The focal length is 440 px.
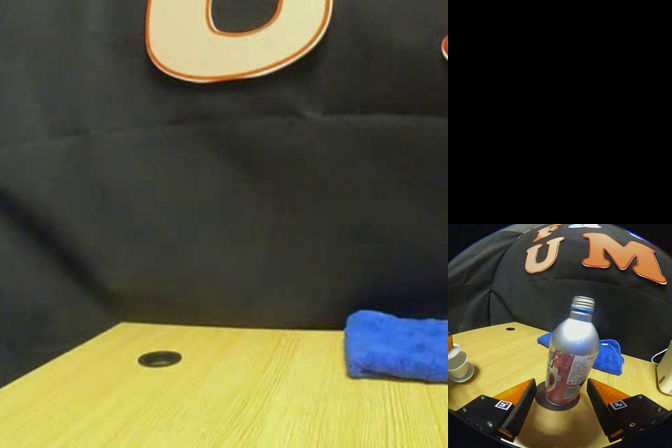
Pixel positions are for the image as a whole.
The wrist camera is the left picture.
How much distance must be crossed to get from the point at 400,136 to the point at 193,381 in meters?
0.42

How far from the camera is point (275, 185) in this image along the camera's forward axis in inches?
22.84

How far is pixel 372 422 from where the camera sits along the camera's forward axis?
1.051 ft

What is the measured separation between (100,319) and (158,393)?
32.3 cm

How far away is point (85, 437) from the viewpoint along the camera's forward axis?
0.33 metres

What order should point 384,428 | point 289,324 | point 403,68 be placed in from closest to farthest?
point 384,428 < point 403,68 < point 289,324

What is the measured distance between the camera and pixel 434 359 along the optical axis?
39.2cm

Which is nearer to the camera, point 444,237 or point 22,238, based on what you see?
point 444,237

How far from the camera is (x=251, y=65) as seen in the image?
56.0 cm

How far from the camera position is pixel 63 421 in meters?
0.36

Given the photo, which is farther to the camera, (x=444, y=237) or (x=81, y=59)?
(x=81, y=59)

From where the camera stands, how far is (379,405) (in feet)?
1.16

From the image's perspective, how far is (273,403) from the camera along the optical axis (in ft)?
1.28

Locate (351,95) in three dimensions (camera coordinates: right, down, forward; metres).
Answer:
(0.156, -0.196, 0.526)

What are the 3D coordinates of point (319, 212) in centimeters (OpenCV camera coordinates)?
(12.6, -1.9, 56.9)

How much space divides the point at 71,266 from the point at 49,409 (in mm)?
342

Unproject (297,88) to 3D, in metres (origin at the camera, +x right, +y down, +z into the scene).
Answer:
(0.088, -0.207, 0.546)

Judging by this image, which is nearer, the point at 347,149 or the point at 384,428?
the point at 384,428

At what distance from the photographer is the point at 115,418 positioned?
36.7 cm

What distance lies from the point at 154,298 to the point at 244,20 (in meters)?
0.49

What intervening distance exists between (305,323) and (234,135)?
1.058ft

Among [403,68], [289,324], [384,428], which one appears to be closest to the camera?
[384,428]

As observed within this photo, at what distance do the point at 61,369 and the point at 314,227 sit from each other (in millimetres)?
399
